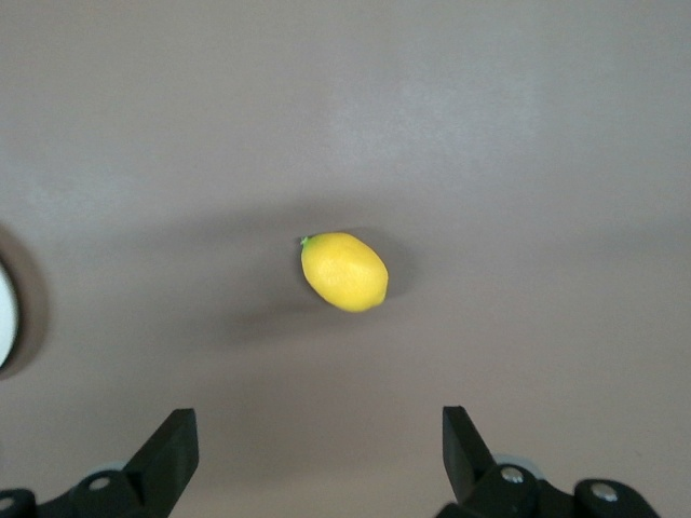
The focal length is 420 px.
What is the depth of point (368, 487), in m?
0.484
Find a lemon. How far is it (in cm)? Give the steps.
Pixel: (343, 270)
Opposite edges: (303, 271), (387, 271)
Size in pixels = 387 - 303 = 84 px
Actual size: about 7.8 cm
Depth = focal length * actual size / size in pixels = 420 * 7.8 / 84 = 39.0 cm
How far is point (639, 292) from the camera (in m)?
0.427
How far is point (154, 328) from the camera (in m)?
0.455
